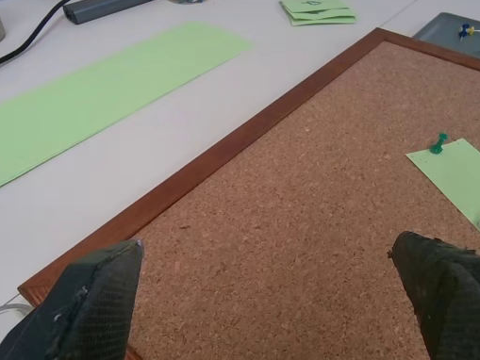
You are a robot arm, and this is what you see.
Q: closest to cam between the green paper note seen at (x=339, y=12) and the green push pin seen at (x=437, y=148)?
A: That would be the green push pin.
